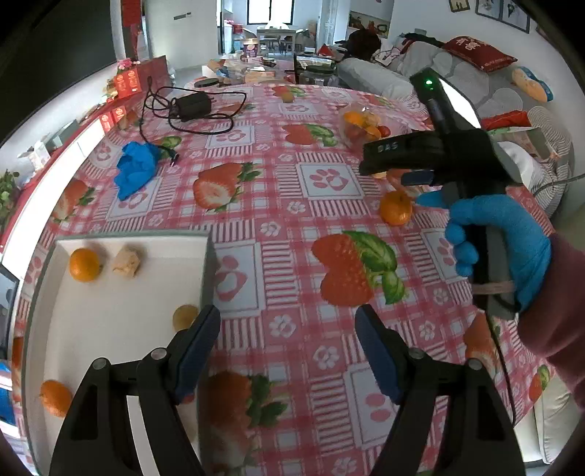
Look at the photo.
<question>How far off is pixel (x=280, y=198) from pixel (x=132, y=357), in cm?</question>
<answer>21.3 cm.</answer>
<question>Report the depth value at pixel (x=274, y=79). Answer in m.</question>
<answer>0.700 m.</answer>
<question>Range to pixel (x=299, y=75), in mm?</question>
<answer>713 mm.</answer>
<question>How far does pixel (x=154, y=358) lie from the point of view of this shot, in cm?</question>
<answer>6.5 cm.</answer>
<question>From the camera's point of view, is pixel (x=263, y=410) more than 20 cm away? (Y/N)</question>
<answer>N.</answer>
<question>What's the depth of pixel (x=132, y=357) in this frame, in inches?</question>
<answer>5.3 in.</answer>
